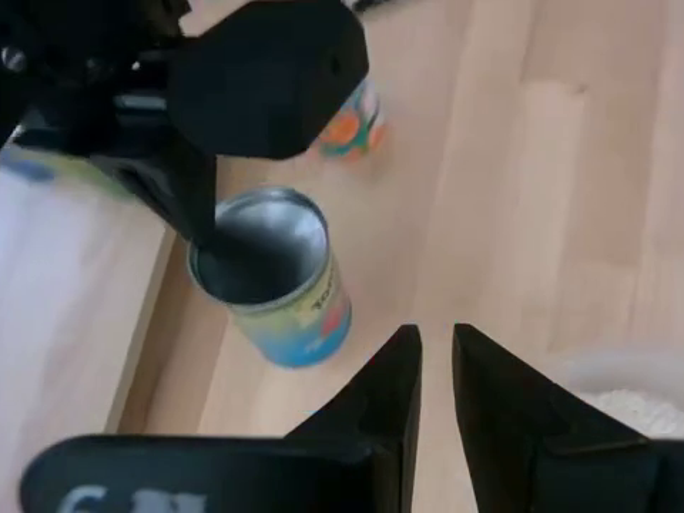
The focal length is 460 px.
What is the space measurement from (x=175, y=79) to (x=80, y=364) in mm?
280

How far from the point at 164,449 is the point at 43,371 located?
38.5 centimetres

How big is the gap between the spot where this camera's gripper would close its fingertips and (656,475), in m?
0.074

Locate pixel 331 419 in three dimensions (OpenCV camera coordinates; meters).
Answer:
(-0.001, 0.022, 0.063)

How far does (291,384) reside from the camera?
33.6cm

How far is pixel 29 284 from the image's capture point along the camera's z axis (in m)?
0.382

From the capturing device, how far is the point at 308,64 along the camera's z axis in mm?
125

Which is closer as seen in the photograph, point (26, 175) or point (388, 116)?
point (388, 116)

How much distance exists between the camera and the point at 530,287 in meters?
0.294

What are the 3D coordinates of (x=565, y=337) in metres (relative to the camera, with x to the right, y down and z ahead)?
(0.142, 0.051, 0.280)

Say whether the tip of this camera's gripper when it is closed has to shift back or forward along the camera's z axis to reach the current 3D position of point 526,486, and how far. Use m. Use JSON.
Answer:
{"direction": "back", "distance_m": 0.048}

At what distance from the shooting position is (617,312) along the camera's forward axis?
0.272 metres

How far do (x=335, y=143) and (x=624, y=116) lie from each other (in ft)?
0.668

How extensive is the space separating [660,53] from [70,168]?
40.7 cm

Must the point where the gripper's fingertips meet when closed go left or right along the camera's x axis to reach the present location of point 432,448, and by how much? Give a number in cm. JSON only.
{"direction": "right", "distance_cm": 3.7}

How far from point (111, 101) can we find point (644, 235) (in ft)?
0.979

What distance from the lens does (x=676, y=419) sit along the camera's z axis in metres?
0.236

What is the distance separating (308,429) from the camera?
0.061 metres

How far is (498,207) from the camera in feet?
1.034

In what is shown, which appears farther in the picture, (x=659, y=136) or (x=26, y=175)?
(x=26, y=175)

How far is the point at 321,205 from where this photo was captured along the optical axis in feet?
1.193

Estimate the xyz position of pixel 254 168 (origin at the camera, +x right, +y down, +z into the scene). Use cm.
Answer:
(-7.2, -7.3, 39.4)

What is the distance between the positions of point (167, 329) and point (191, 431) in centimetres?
8.2

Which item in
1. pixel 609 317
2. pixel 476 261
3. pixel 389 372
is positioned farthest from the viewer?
pixel 476 261

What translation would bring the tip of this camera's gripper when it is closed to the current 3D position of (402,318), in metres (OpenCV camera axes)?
(0.021, 0.023, 0.212)

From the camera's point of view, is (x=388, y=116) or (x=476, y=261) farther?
(x=388, y=116)

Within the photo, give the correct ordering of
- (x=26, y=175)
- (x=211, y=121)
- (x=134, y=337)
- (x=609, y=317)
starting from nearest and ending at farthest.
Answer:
(x=211, y=121) < (x=609, y=317) < (x=134, y=337) < (x=26, y=175)
